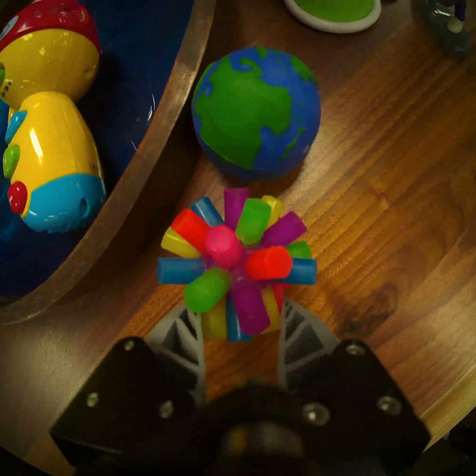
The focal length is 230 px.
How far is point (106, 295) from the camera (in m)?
0.169
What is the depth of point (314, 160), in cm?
14.4
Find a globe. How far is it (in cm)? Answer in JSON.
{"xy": [255, 98], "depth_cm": 8.6}
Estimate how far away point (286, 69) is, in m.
0.087
